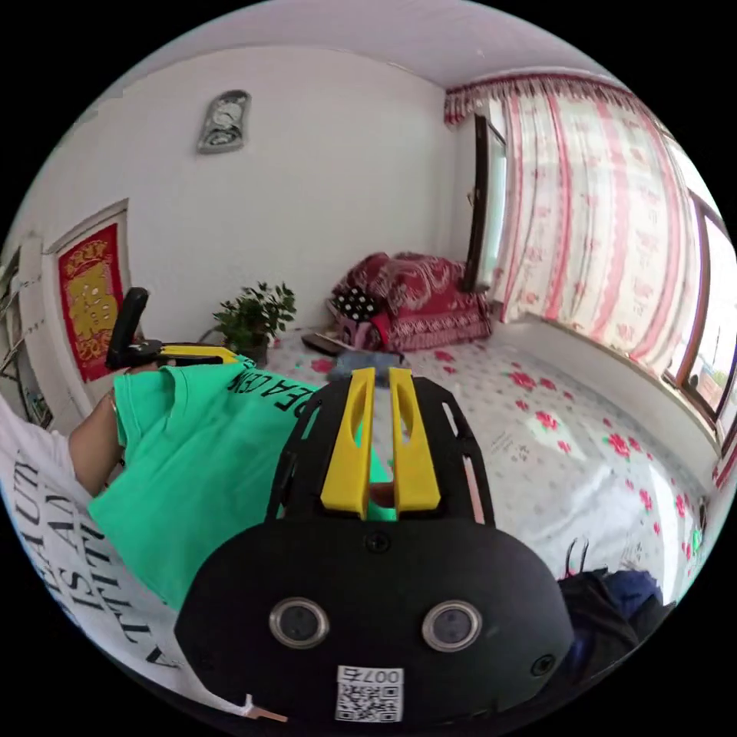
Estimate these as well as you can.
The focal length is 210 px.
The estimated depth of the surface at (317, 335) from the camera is 5.1 feet.
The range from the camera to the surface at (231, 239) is 3.8 feet.
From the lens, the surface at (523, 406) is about 3.6 feet away.
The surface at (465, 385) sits 4.2 feet from the camera.
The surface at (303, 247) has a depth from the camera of 4.8 feet.
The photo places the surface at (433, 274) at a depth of 4.9 feet.
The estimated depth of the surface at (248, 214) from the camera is 3.7 feet.
